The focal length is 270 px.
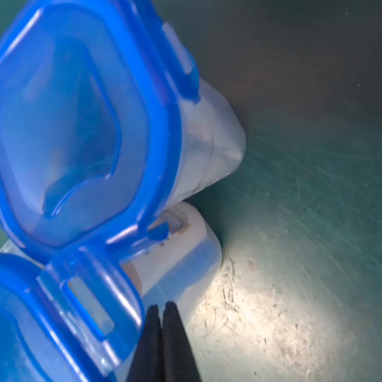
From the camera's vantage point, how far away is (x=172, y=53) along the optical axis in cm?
7.6

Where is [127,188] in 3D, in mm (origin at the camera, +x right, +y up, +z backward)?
(-20, 1, -82)

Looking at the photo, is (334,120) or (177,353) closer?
(177,353)

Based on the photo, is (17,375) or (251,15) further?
(251,15)

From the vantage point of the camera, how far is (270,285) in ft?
0.704

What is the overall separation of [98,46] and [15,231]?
0.225 ft

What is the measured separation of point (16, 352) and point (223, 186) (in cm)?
16.1

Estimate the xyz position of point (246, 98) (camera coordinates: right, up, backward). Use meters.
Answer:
(0.039, 0.065, -0.204)

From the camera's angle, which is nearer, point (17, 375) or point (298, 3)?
point (17, 375)

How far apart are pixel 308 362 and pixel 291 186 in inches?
4.48

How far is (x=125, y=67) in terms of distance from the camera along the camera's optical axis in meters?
0.075

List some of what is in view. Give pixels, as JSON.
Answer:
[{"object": "toiletry kits", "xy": [173, 226]}]

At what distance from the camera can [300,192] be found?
7.88 inches

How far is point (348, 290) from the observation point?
7.80 inches

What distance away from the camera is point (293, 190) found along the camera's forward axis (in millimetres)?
201

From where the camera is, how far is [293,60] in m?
0.191

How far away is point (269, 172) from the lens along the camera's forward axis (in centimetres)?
20.5

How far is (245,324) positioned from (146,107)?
19.6cm
